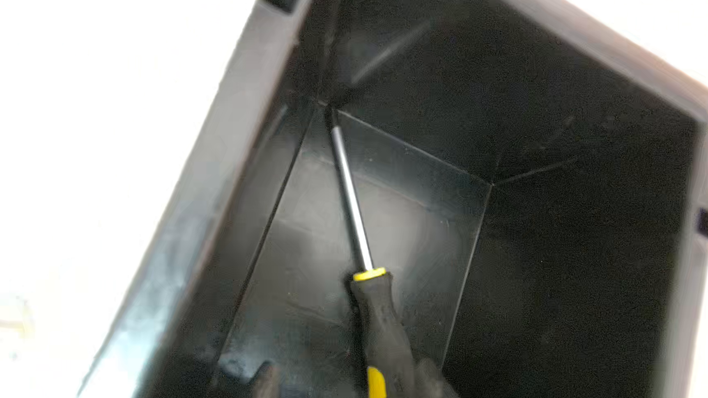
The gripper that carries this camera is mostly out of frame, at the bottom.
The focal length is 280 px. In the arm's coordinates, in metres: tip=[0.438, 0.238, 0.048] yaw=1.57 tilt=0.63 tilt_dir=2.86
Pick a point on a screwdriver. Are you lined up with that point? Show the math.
Screwdriver: pixel (377, 318)
Where the gripper would land if lowered straight down: (339, 350)
Error right in the picture ≈ 0.016 m
Error up in the picture ≈ 0.013 m
Picture right, in the arm's axes = (cos(yaw), sin(yaw)) = (cos(1.57), sin(1.57)) = (0.001, 1.000)
Picture up, in the arm's axes = (-sin(yaw), cos(yaw)) = (-1.000, 0.001)
Move = error right * picture right + error up * picture up = 0.016 * (0.001, 1.000) + 0.013 * (-1.000, 0.001) = (-0.013, 0.016) m
New position = tip + move = (0.438, 0.238) + (-0.013, 0.016) = (0.425, 0.254) m
Distance to move = sqrt((-0.013)^2 + 0.016^2) = 0.021 m
Lined up (within 0.02 m)? 0.021 >= 0.02, so no
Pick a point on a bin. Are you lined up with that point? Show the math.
Bin: pixel (568, 127)
Where the gripper would land if lowered straight down: (339, 350)
Error right in the picture ≈ 0.061 m
Error up in the picture ≈ 0.076 m
Picture right, in the arm's axes = (cos(yaw), sin(yaw)) = (cos(1.57), sin(1.57)) = (0.001, 1.000)
Picture up, in the arm's axes = (-sin(yaw), cos(yaw)) = (-1.000, 0.001)
Move = error right * picture right + error up * picture up = 0.061 * (0.001, 1.000) + 0.076 * (-1.000, 0.001) = (-0.076, 0.061) m
New position = tip + move = (0.438, 0.238) + (-0.076, 0.061) = (0.362, 0.299) m
Distance to move = sqrt((-0.076)^2 + 0.061^2) = 0.097 m
Lined up (within 0.02 m)? 0.097 >= 0.02, so no
